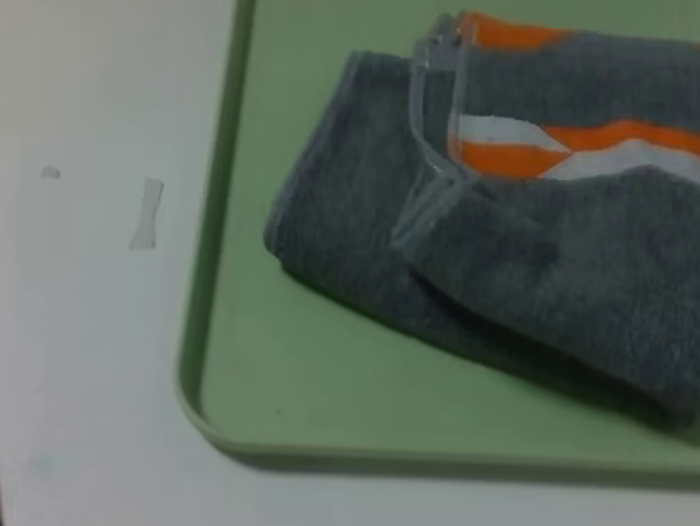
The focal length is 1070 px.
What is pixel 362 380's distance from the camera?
424mm

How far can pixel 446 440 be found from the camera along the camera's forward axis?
412mm

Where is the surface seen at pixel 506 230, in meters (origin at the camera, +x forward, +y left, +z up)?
(0.419, -0.062, 0.013)

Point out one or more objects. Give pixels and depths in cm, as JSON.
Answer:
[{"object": "tray", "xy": [339, 420], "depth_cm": 41.3}]

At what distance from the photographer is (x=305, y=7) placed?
0.556 meters

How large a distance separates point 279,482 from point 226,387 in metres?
0.044

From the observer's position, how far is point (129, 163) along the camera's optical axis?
0.487 m

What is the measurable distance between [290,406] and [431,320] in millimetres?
65

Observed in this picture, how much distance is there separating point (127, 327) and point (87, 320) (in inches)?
0.65

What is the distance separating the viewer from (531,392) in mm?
426

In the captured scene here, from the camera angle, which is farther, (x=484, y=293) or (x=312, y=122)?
(x=312, y=122)

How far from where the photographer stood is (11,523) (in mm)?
384

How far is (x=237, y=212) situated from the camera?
0.470m

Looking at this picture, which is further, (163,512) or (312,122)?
(312,122)

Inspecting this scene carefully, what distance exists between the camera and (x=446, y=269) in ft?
1.341

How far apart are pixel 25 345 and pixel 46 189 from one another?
0.261ft

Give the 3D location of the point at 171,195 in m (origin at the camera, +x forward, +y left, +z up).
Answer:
(0.478, 0.079, 0.030)

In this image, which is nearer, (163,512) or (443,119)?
(163,512)
